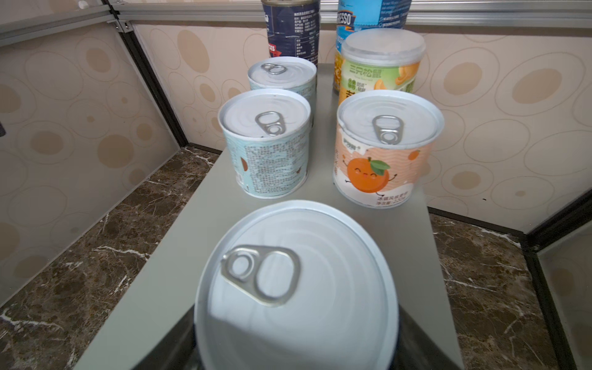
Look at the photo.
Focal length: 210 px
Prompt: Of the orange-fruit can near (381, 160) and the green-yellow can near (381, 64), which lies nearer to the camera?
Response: The orange-fruit can

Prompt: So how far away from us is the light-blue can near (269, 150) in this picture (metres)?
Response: 0.153 m

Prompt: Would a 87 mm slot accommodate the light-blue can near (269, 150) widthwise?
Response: Yes

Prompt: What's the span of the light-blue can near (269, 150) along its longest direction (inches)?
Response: 3.7 in

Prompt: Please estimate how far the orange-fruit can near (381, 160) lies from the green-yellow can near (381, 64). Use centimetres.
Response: 8.7 cm

